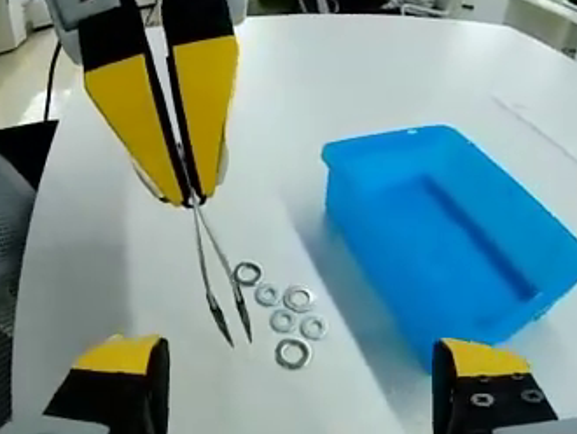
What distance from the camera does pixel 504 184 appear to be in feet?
0.766

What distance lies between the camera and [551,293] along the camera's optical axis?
16.0 cm

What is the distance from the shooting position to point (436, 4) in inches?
74.57

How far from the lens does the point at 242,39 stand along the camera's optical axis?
58.2 cm

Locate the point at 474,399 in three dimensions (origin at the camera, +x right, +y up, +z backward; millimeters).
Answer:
(41, -43, -69)

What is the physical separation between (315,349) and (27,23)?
4690mm

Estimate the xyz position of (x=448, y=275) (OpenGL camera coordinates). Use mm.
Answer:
(107, -42, -231)

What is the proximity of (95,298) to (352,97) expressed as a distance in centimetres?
35.5

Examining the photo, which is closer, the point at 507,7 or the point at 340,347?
the point at 340,347

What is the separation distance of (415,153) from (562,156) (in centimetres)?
24.2

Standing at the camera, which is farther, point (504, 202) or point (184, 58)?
point (504, 202)

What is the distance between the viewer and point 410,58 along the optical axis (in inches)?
21.72

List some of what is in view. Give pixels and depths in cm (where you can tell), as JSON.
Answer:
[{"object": "blue container", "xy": [450, 221], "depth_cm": 27.0}, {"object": "tweezers", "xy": [217, 314]}, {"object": "washers", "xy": [287, 314], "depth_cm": 21.2}]

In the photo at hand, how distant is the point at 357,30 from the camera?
2.165 feet

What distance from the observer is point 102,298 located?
0.209 metres

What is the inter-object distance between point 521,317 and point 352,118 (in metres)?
0.289

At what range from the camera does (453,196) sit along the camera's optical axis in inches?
11.16

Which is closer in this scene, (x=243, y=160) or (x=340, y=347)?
(x=340, y=347)
